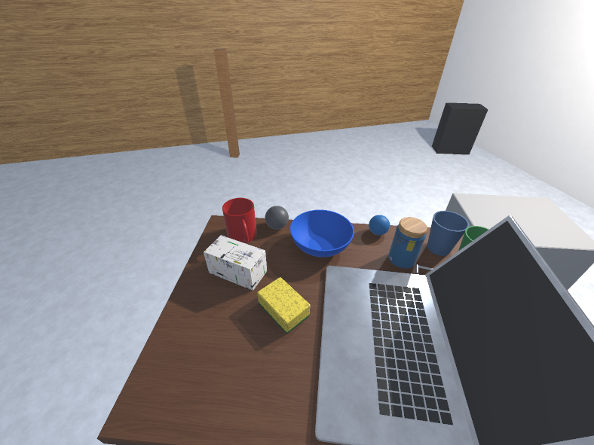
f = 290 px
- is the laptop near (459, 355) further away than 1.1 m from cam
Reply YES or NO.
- NO.
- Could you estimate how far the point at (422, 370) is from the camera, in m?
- 0.499 m from the camera.
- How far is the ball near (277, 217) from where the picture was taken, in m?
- Its depth is about 0.770 m.
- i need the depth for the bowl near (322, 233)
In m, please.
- Roughly 0.795 m.
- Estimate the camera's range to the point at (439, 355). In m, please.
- I'd say 0.521 m.
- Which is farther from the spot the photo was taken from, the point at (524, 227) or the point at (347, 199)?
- The point at (347, 199) is more distant.
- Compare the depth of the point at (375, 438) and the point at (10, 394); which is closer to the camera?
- I'd say the point at (375, 438).
